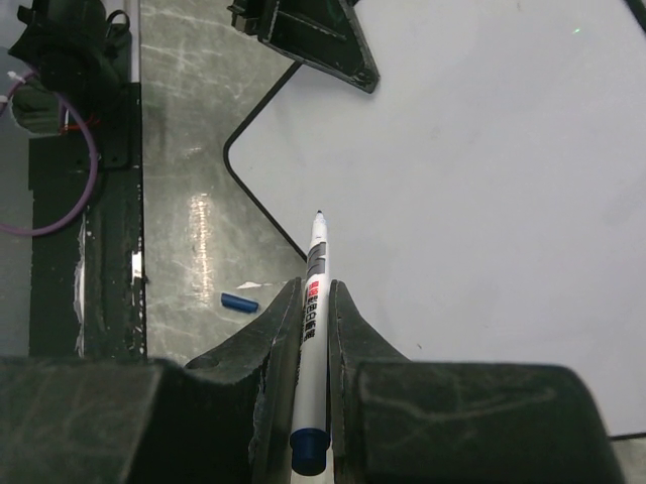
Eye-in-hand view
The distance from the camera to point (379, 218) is 33.3 cm.
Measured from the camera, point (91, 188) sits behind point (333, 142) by 12.7 cm.
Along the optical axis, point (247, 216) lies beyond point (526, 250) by 16.3 cm.
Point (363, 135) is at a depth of 30.9 cm.
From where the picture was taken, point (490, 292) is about 33.1 cm away.
